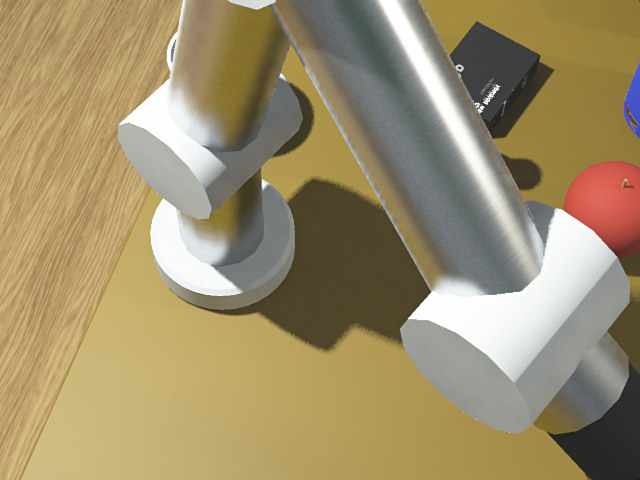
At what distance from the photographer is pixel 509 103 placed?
117.6 cm

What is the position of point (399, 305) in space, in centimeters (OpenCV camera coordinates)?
(6.8, 5.6, 109.1)

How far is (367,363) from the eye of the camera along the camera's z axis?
1.07 m

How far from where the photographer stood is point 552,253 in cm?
72.3

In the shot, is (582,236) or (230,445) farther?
(230,445)

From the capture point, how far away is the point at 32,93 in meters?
2.04

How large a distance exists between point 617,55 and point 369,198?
289mm

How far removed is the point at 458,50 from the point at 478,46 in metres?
0.02

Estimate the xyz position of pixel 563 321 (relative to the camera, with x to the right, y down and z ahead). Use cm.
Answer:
(13.6, 4.6, 71.2)

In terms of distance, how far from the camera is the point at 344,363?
1.06 metres

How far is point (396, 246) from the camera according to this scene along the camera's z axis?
111.9 centimetres

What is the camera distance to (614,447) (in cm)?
77.0

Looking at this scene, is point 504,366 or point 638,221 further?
point 638,221

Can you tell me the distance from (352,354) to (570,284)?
0.38 meters

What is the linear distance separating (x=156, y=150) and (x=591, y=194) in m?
0.38

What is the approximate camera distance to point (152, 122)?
35.26 inches

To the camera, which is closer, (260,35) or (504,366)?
(504,366)

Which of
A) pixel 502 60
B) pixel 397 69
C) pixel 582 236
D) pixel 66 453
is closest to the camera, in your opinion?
pixel 397 69

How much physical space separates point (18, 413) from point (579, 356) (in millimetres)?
1208

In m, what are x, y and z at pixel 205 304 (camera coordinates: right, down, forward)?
(-0.097, 0.055, 1.078)

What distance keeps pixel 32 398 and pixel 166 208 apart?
791 millimetres

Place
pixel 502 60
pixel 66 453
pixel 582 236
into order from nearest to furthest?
1. pixel 582 236
2. pixel 66 453
3. pixel 502 60

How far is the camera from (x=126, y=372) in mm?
1059
